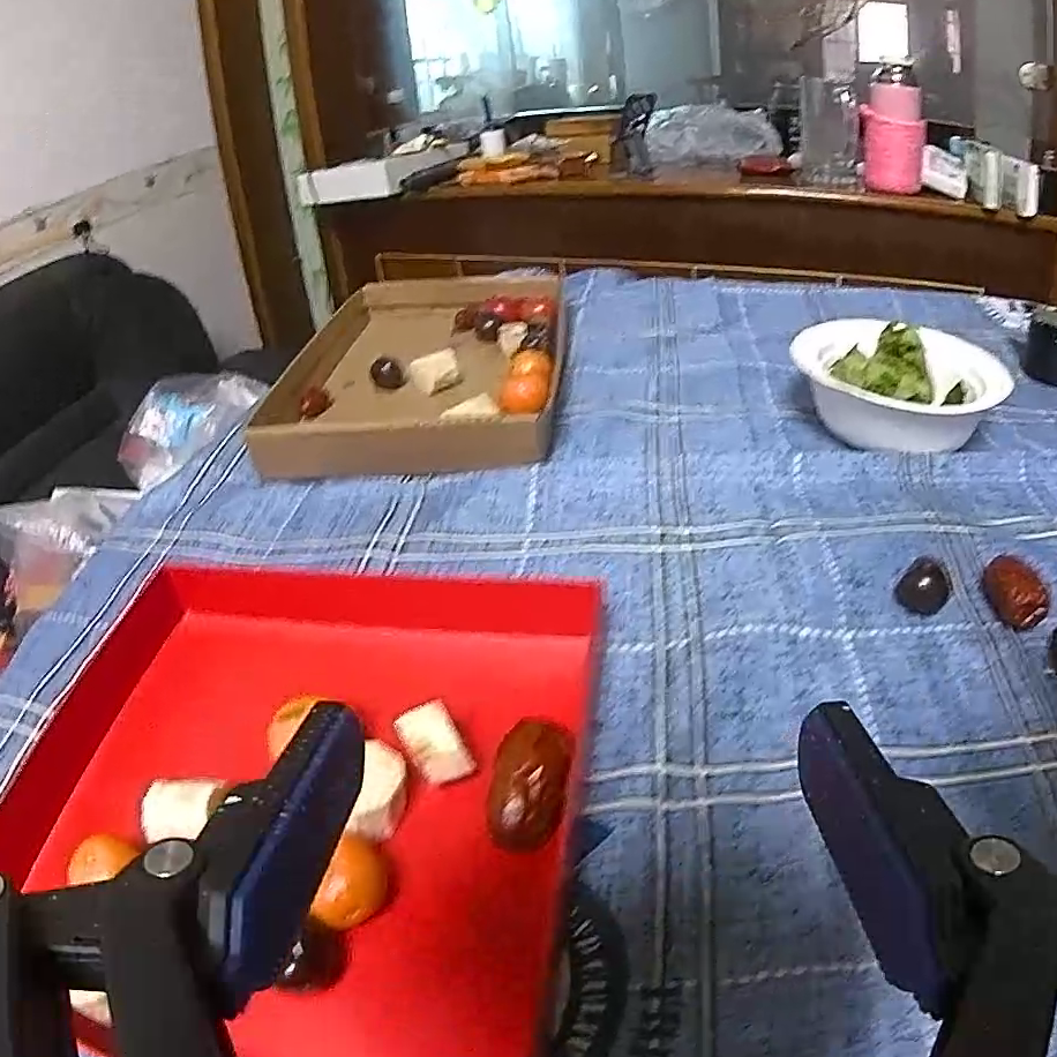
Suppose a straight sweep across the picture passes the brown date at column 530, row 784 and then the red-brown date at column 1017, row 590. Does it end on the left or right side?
right
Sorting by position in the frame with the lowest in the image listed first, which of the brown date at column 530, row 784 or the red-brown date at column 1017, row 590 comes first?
the brown date
